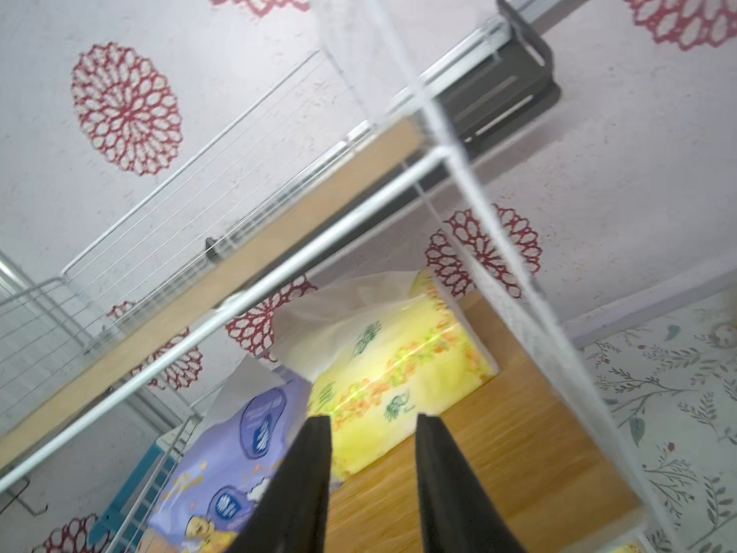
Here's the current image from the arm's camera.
Q1. what's the in-plane offset to the purple tissue pack from the tool tip's line
(A) 11cm left / 16cm down (B) 11cm right / 16cm up (C) 11cm left / 16cm up (D) 11cm right / 16cm down
A1. A

Q2. how far do the fingers have to go forward to get to the purple tissue pack
(A) 6cm (B) 9cm
A2. B

